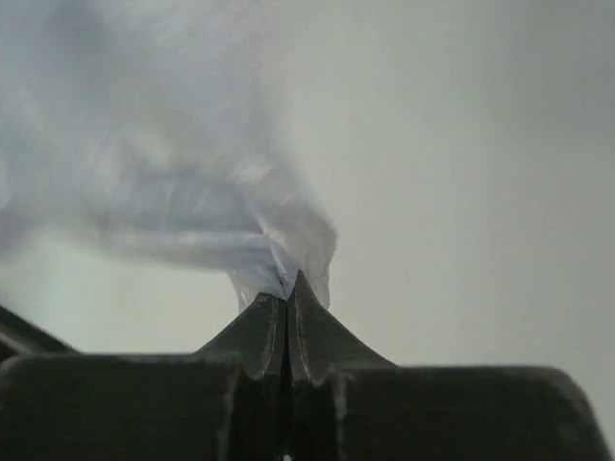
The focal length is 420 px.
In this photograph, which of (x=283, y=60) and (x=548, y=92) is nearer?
(x=548, y=92)

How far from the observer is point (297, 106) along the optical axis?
411 mm

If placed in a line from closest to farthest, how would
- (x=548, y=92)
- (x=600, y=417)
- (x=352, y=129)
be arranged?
(x=600, y=417)
(x=548, y=92)
(x=352, y=129)

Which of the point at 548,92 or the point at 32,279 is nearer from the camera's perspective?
the point at 548,92

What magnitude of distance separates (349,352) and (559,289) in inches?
12.07

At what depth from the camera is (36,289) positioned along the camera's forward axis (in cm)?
51.8

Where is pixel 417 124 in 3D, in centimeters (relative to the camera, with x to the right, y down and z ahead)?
(9.7, -9.4, 36.9)

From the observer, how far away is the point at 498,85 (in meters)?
0.349

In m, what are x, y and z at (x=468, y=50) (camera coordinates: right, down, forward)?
(0.138, -0.155, 0.359)

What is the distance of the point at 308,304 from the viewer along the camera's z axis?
108 mm

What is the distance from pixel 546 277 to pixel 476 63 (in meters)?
0.185

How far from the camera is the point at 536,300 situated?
1.074 feet

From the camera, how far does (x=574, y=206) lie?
324 mm

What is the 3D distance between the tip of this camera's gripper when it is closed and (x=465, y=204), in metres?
0.248

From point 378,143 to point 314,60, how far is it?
108mm

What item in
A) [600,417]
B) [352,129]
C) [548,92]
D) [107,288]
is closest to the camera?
[600,417]

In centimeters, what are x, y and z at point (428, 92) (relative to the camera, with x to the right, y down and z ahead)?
(10.6, -12.1, 36.8)

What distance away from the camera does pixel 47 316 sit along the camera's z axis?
509 millimetres

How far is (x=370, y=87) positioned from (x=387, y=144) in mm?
57

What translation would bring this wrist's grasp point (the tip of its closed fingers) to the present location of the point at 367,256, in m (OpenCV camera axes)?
(0.061, 0.007, 0.227)

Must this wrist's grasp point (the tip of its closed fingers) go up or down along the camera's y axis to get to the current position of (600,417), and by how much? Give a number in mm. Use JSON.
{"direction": "down", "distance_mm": 120}

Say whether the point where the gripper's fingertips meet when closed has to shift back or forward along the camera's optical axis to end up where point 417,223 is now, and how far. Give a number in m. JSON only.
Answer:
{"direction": "forward", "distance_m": 0.214}

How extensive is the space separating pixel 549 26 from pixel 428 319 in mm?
258

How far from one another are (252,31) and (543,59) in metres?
0.273

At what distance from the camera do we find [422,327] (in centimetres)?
35.5

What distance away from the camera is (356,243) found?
1.247 ft

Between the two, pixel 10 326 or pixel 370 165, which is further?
pixel 10 326
